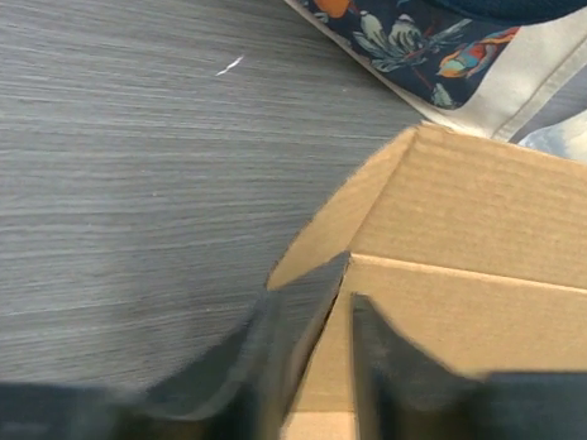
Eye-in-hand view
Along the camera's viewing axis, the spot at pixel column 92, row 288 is 9.3 inches out.
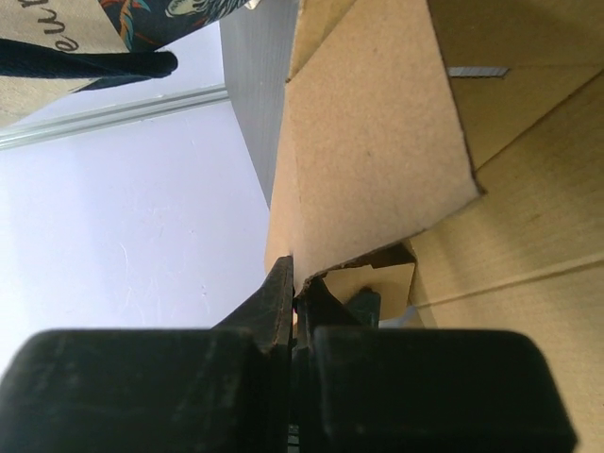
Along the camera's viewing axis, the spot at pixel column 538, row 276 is 5.7 inches out.
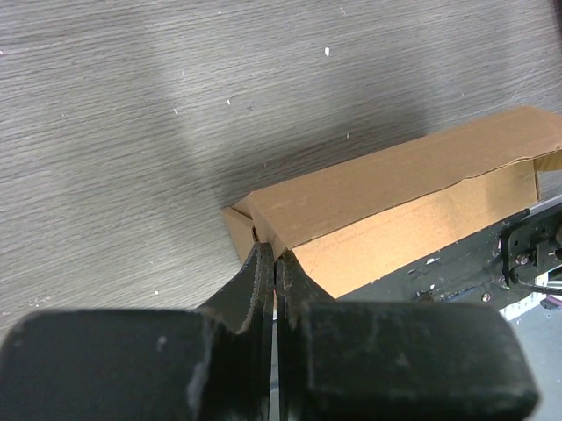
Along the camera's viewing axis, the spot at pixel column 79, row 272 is 8.7 inches out.
